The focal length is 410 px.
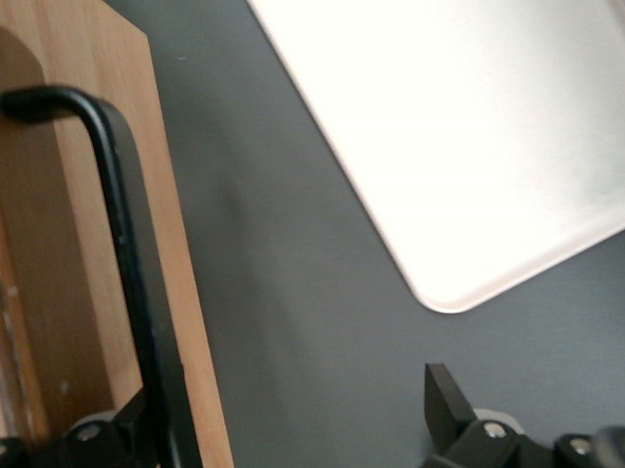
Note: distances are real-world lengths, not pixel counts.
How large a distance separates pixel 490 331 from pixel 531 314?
4.0 centimetres

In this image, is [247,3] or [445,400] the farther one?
[247,3]

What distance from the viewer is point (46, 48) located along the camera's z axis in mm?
147

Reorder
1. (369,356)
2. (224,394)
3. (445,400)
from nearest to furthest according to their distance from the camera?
1. (445,400)
2. (369,356)
3. (224,394)

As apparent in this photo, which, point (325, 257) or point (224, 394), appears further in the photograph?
point (224, 394)

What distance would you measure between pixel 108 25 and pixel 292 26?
20.6 centimetres

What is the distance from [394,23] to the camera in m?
0.352

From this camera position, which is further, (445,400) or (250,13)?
(250,13)

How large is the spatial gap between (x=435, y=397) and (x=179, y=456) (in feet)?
0.247

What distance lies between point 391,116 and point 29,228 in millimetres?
302

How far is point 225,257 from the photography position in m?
0.399

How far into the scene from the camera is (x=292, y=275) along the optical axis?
39.1 centimetres

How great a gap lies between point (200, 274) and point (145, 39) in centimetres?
22.7

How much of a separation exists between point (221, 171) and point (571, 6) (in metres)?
0.337

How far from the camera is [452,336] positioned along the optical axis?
374 mm

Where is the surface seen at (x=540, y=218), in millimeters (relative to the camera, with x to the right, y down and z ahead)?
(202, -14, 351)

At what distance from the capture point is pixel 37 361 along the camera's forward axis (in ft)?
0.382

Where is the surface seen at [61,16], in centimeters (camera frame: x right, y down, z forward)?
(-9.8, -8.5, 16.1)

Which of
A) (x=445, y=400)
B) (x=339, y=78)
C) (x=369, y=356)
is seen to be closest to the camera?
(x=445, y=400)

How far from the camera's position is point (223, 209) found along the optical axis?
0.395 meters

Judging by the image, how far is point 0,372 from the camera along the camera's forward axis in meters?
0.107

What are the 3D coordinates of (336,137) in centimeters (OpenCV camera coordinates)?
(2.2, -8.7, 36.9)

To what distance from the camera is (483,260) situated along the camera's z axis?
1.188ft
